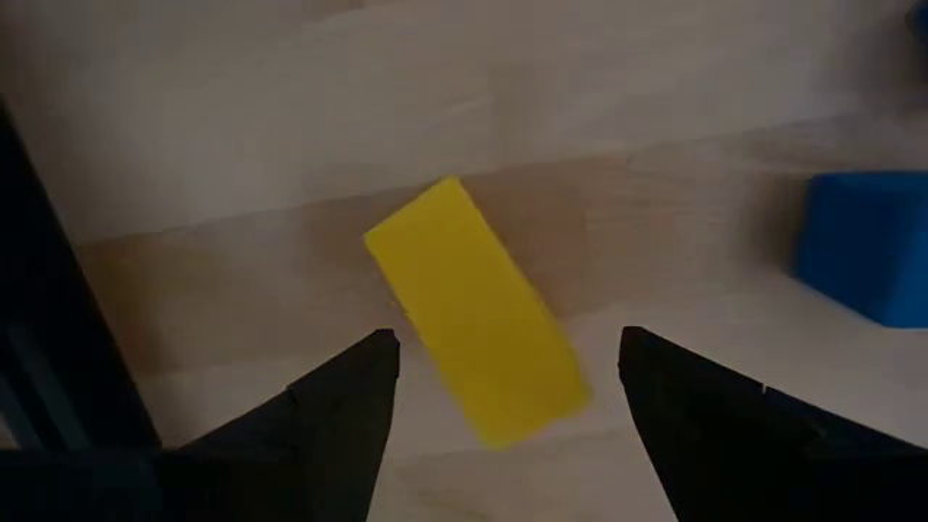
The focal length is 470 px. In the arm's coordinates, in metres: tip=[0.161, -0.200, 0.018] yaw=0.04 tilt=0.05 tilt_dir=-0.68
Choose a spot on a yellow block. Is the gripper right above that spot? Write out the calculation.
Yellow block: at (474, 311)
Where the gripper would land: (507, 333)
Offset right in the picture ~ -0.008 m
Offset up in the picture ~ 0.004 m
Picture right, in the arm's axes = (cos(yaw), sin(yaw)) = (cos(0.04), sin(0.04)) = (0.999, 0.040)
Picture up, in the arm's axes = (-sin(yaw), cos(yaw)) = (-0.040, 0.999)
Move = offset right * picture right + offset up * picture up = -0.008 * (0.999, 0.040) + 0.004 * (-0.040, 0.999) = (-0.008, 0.004) m
Goal = tip + move = (0.161, -0.200) + (-0.008, 0.004) = (0.153, -0.196) m
Distance to move = sqrt((-0.008)**2 + 0.004**2) = 0.009 m
Lined up (within 0.02 m)? 0.009 < 0.02, so yes
